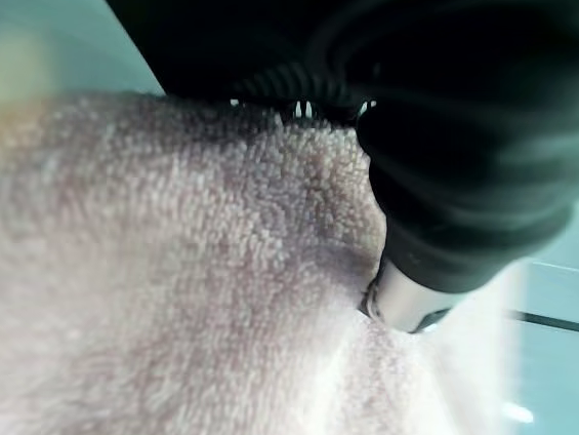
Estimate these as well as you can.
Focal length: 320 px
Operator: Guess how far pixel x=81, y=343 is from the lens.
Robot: Close to 12.4 cm.
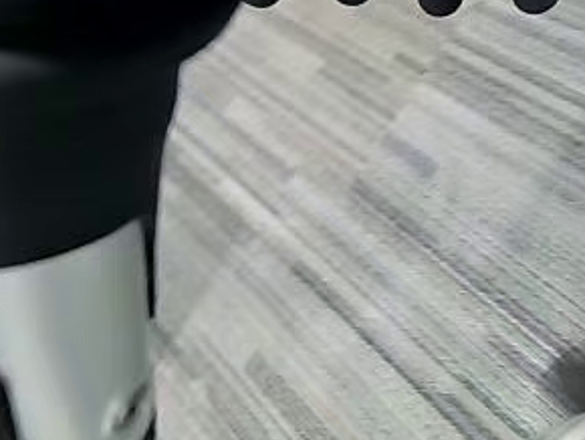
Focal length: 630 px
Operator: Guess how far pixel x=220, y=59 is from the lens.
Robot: Close to 91.6 cm.
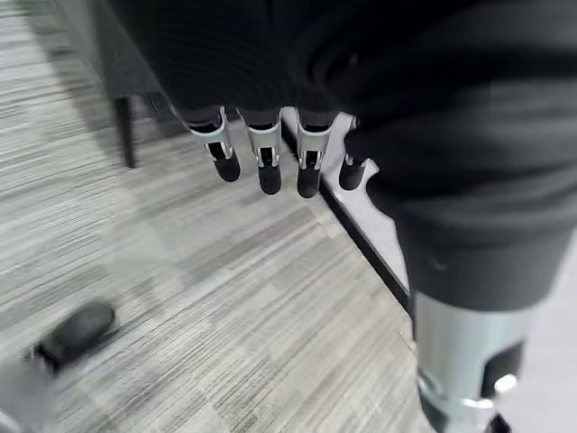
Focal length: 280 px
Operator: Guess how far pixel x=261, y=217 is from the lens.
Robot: Close to 71.2 cm.
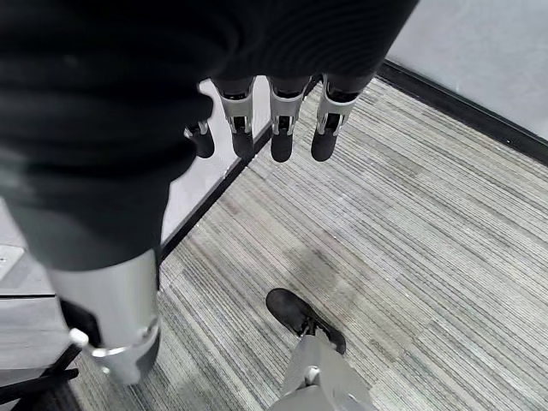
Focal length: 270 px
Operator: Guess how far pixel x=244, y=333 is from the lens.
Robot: Close to 60.5 cm.
